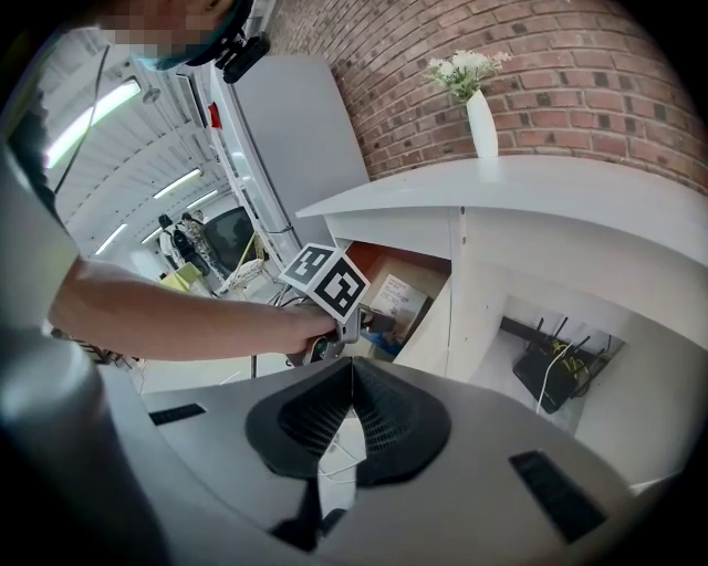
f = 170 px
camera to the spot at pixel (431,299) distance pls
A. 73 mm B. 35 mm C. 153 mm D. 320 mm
D. 320 mm
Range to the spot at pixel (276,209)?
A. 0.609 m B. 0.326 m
A. 0.609 m
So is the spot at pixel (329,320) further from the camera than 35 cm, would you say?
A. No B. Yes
A. No
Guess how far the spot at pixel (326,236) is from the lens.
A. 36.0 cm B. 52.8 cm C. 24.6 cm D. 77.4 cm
D. 77.4 cm
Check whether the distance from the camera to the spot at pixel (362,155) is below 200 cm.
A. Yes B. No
A. Yes
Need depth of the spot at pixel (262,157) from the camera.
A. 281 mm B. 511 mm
B. 511 mm
